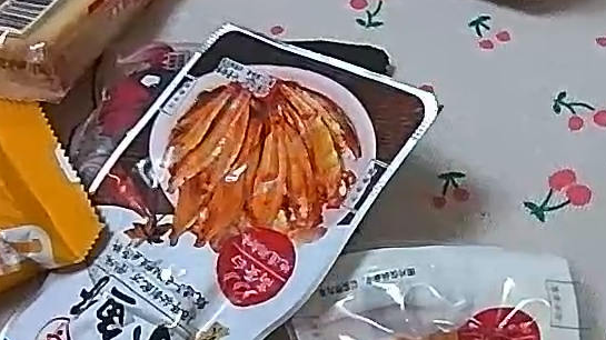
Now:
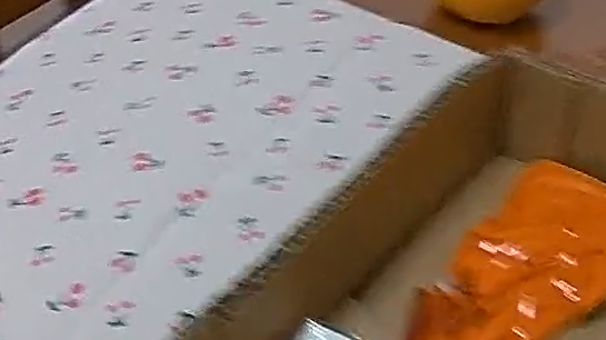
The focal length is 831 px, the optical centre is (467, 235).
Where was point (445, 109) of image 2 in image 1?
out of view
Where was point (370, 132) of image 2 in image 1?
out of view
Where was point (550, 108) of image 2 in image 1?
out of view
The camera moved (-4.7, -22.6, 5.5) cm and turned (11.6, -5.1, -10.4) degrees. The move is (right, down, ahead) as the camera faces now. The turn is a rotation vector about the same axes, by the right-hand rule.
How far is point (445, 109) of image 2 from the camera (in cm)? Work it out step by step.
In image 1: out of view, so can't triangulate
Estimated depth ≈ 33.8 cm
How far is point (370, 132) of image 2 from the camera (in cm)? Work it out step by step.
In image 1: out of view, so can't triangulate
Estimated depth ≈ 42.6 cm
